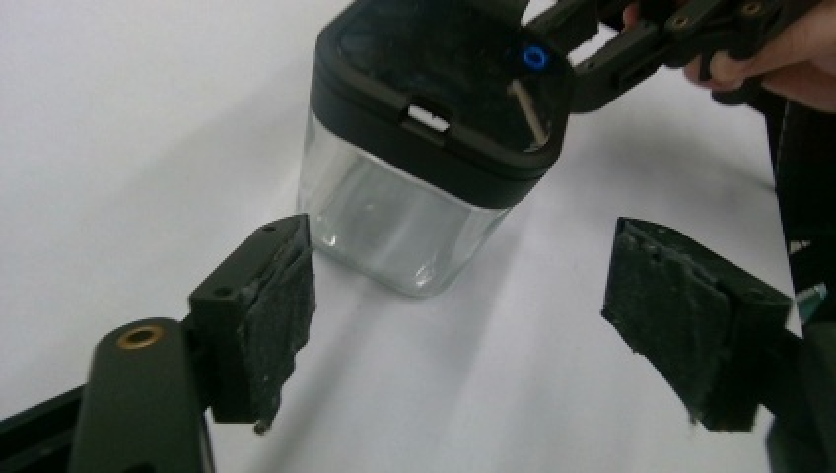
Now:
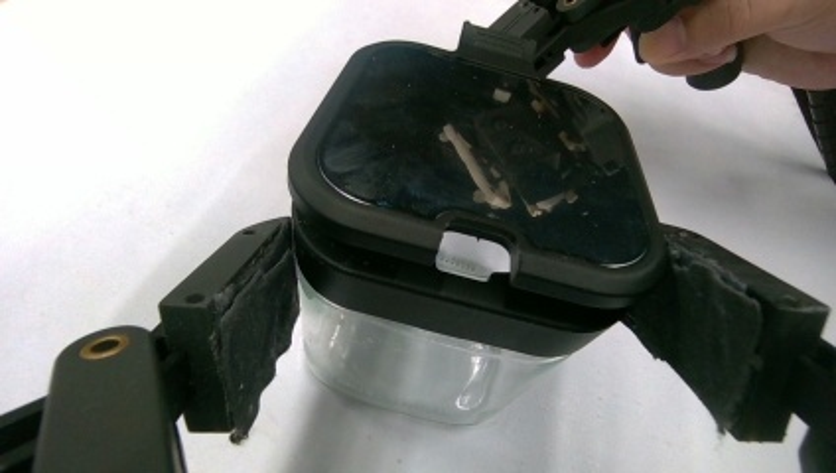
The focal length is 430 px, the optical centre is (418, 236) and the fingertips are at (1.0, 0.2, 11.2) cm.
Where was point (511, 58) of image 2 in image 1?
[506, 7]
